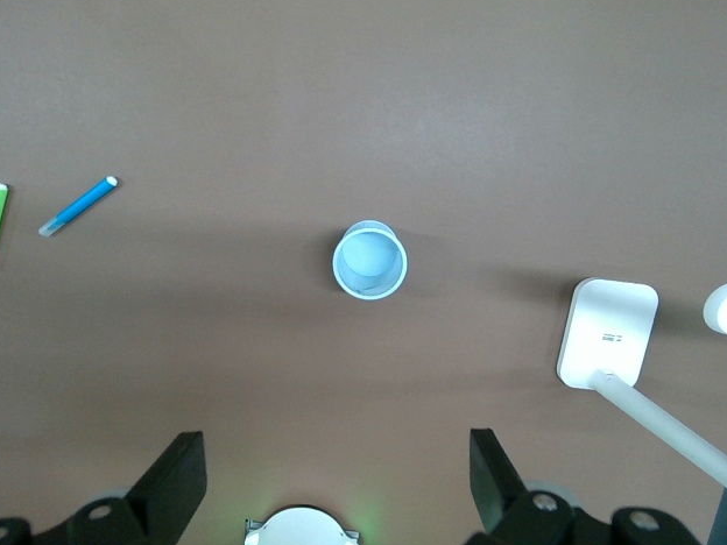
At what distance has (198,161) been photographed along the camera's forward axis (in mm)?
617

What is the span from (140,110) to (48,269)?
26.9 centimetres

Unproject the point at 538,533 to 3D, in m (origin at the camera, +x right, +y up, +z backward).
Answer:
(0.037, -0.054, -0.093)

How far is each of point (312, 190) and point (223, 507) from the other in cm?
53.5

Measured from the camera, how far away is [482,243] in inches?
25.25

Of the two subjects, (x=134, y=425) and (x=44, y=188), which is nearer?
(x=44, y=188)

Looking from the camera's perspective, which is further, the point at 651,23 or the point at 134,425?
the point at 134,425

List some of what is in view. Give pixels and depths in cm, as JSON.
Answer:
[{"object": "blue cup", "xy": [369, 259], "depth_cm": 64.0}]

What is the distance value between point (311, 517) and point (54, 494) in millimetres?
421

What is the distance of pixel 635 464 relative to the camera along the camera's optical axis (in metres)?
0.717

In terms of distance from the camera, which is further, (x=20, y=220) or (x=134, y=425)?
(x=134, y=425)

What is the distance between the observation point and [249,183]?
624 mm

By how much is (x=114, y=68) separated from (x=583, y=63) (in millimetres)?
618

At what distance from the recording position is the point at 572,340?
0.656 meters

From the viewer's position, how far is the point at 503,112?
23.74 inches

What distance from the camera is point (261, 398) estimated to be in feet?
2.274

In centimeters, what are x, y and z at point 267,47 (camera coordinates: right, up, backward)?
(-12.5, 29.5, -58.7)

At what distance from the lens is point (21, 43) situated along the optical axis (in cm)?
58.5
